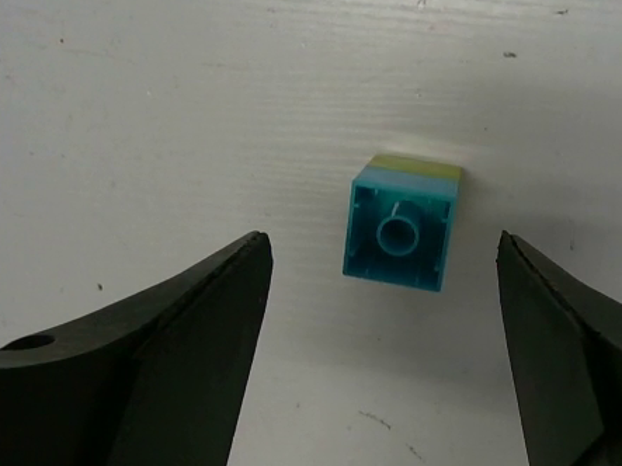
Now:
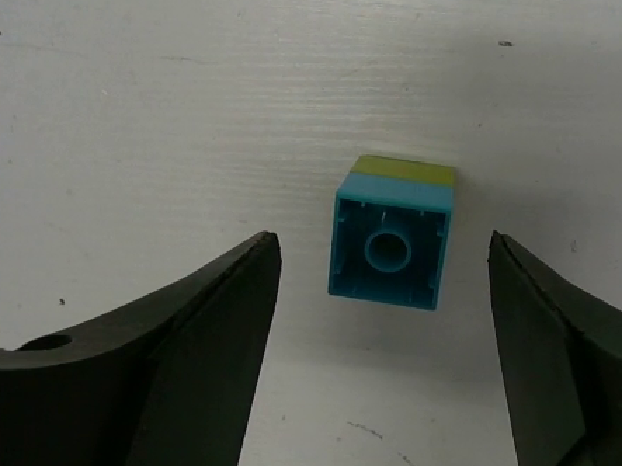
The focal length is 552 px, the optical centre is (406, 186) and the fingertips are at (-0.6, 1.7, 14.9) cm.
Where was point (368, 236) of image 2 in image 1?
[380, 221]
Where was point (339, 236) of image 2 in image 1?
[354, 221]
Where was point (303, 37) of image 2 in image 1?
[328, 47]
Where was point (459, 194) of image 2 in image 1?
[466, 193]
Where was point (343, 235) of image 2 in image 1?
[357, 220]
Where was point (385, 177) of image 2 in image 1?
[397, 170]
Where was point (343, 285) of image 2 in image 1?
[356, 266]
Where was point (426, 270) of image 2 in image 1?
[432, 254]
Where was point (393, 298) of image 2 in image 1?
[402, 279]
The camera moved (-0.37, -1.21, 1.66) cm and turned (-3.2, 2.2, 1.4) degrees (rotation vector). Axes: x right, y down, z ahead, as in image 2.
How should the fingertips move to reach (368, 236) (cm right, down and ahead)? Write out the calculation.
Same point in image 1: (380, 221)
Lens distortion: small
With the camera's turn undone = (380, 221) rotated by (3.2, -2.2, -1.4) degrees = (359, 191)
Disparity in y = 191 - 236 = -45 px
Pixels from centre = 191 - 186 = 5 px
Depth = (focal length × move down - pixels from centre × move ahead) / disparity = (552 × (-1.21) - 5 × 1.66) / (-45) = (-667.92 - 8.3) / (-45) = -676.22 / (-45) = 15.0 cm
Right of the camera = (x - centre x) × depth / focal length = (368 - 406) × 15.0 / 552 = -1.0 cm
Down from the camera = (y - centre y) × depth / focal length = (236 - 186) × 15.0 / 552 = 1.4 cm
From the fingertips = (right, down, depth) - fingertips = (-1.0, 1.4, 15.0) - (-0.6, 1.7, 14.9) = (-0.4, -0.3, 0.1) cm
Would closing now pinch that exact spot? yes
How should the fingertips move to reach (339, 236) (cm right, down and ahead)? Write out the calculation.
Same point in image 1: (354, 221)
Lens distortion: small
With the camera's turn undone = (354, 221) rotated by (3.2, -2.2, -1.4) degrees = (333, 192)
Disparity in y = 192 - 236 = -44 px
Pixels from centre = 192 - 186 = 6 px
Depth = (focal length × move down - pixels from centre × move ahead) / disparity = (552 × (-1.21) - 6 × 1.66) / (-44) = (-667.92 - 9.96) / (-44) = -677.88 / (-44) = 15.4 cm
Right of the camera = (x - centre x) × depth / focal length = (339 - 406) × 15.4 / 552 = -1.9 cm
Down from the camera = (y - centre y) × depth / focal length = (236 - 186) × 15.4 / 552 = 1.4 cm
From the fingertips = (right, down, depth) - fingertips = (-1.9, 1.4, 15.4) - (-0.6, 1.7, 14.9) = (-1.3, -0.3, 0.5) cm
Would closing now pinch that exact spot? yes
